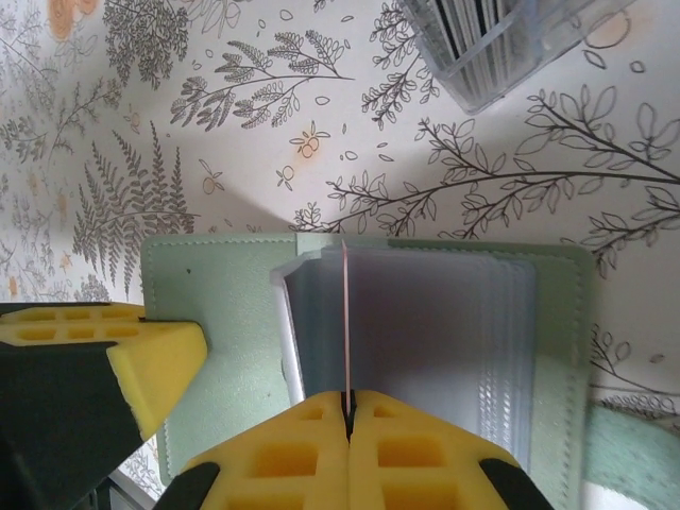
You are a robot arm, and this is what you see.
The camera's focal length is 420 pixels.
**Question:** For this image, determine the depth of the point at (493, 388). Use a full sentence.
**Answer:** From the viewpoint of this photo, the point at (493, 388) is 12 cm away.

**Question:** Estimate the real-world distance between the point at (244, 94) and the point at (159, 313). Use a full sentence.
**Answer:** distance from the point at (244, 94) to the point at (159, 313) is roughly 10 cm

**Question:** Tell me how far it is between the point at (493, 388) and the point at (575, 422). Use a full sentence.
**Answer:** The Euclidean distance from the point at (493, 388) to the point at (575, 422) measures 2 cm.

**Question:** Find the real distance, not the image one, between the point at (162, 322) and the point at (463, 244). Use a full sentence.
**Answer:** Going straight from the point at (162, 322) to the point at (463, 244) covers 12 cm.

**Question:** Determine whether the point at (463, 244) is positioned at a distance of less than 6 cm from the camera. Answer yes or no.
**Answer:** No.

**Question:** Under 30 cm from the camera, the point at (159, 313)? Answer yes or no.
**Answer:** Yes.

